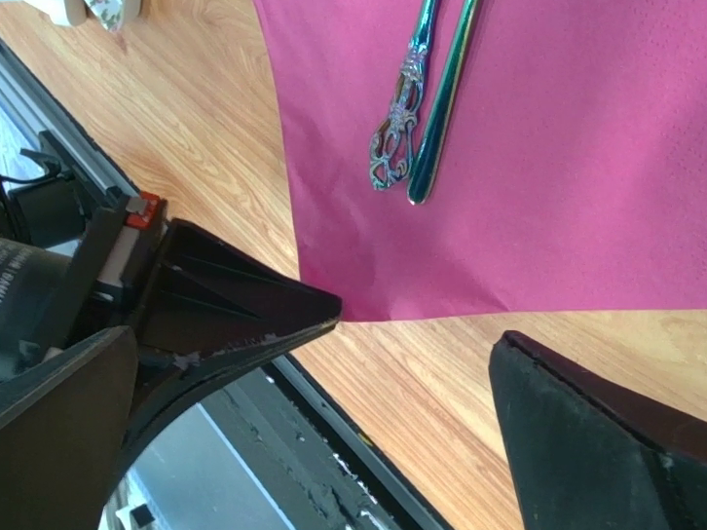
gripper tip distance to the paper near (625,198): 11.0cm
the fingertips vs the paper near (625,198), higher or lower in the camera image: lower
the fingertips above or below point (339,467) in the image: above
